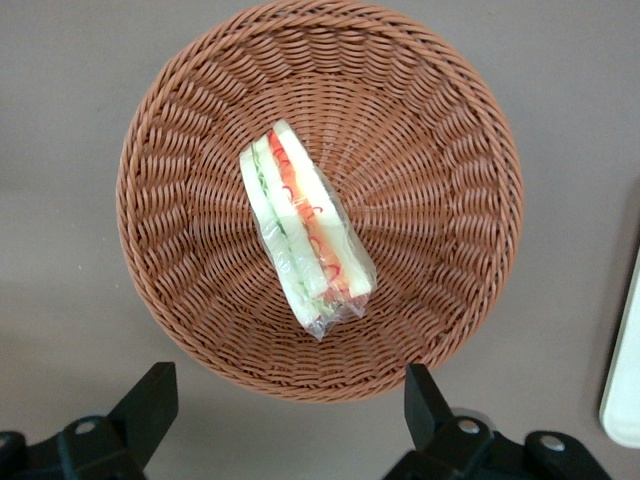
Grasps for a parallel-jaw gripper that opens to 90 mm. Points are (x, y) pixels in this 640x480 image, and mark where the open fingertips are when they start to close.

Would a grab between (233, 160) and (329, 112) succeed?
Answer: No

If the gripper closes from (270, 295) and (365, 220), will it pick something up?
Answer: Yes

